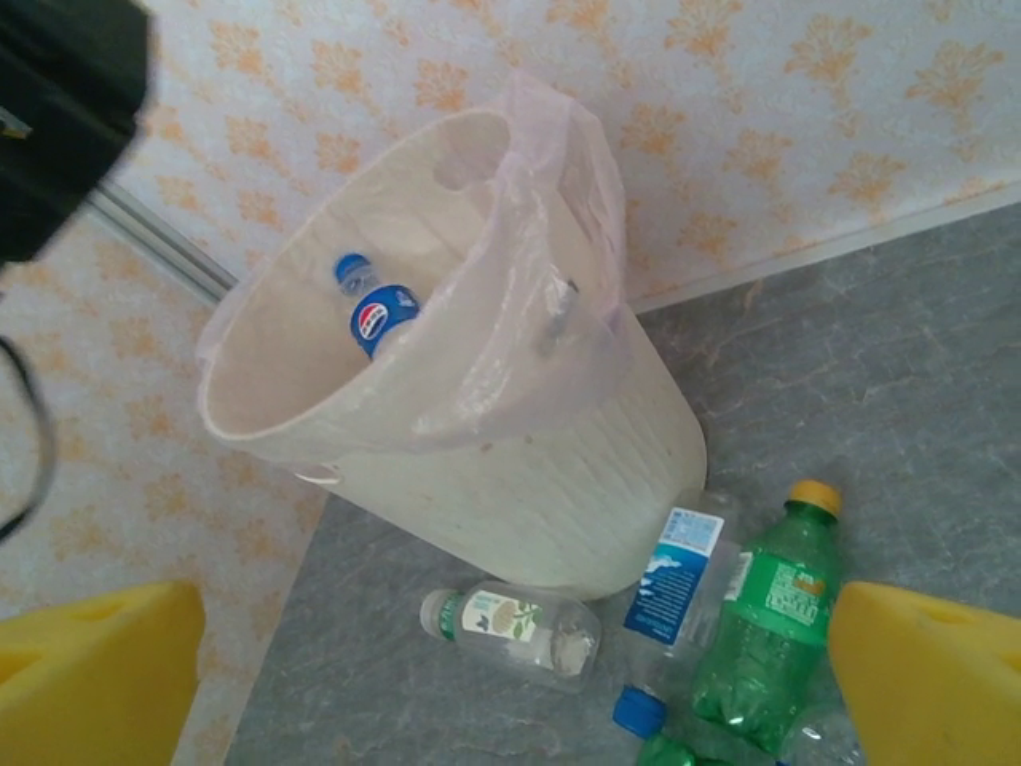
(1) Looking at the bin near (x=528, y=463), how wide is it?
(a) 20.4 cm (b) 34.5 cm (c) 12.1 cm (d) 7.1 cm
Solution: (b)
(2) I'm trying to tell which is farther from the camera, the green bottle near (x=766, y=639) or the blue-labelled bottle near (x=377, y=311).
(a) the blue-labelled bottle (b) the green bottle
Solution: (a)
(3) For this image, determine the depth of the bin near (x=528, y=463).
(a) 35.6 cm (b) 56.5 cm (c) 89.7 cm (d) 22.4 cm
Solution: (a)
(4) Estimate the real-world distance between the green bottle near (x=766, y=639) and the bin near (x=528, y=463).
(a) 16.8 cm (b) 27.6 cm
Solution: (a)
